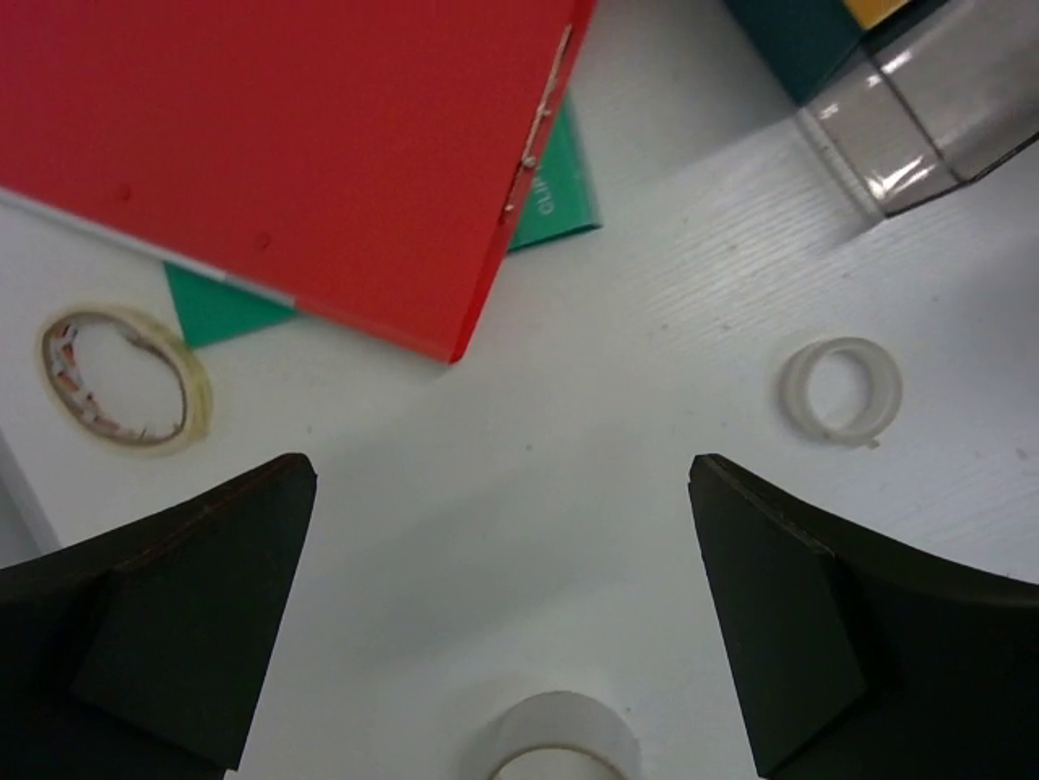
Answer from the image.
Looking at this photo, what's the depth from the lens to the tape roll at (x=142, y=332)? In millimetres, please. 344 mm, roughly.
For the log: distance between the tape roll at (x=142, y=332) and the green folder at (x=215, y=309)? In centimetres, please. Approximately 4.1 cm.
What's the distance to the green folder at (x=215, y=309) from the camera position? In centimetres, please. Close to 34.9 cm.
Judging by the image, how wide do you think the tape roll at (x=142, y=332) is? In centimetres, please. 10.4 cm, roughly.
